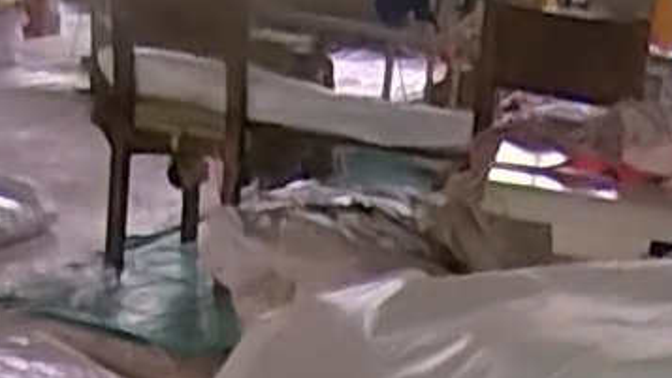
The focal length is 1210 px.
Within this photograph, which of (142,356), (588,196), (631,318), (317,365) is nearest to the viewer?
(631,318)

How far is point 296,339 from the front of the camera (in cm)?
57.8

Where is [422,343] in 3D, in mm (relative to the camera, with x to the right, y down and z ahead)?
(36, 63, 497)

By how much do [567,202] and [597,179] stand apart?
46mm

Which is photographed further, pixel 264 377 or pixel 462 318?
pixel 264 377

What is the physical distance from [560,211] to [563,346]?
3.336 feet

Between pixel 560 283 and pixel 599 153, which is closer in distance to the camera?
pixel 560 283

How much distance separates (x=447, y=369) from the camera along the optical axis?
46.0cm

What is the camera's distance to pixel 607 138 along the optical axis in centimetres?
156.2

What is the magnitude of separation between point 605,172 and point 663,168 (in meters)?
0.076

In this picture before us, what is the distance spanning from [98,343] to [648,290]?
2327 millimetres

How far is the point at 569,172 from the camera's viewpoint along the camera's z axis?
145.1 centimetres

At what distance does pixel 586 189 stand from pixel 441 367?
1.006 metres

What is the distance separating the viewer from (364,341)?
524mm

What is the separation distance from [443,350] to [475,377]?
3.6 cm

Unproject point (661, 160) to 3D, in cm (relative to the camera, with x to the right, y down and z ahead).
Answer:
(39.5, -3.4, 145.7)

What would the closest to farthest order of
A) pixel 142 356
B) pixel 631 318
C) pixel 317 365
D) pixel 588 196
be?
pixel 631 318, pixel 317 365, pixel 588 196, pixel 142 356

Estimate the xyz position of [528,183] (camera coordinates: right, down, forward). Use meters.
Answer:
(0.227, -0.007, 1.427)

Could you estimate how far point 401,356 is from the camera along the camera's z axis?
0.492 meters

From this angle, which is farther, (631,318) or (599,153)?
(599,153)

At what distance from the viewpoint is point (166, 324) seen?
111.02 inches

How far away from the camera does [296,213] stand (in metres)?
2.178

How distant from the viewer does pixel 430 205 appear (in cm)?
238.5
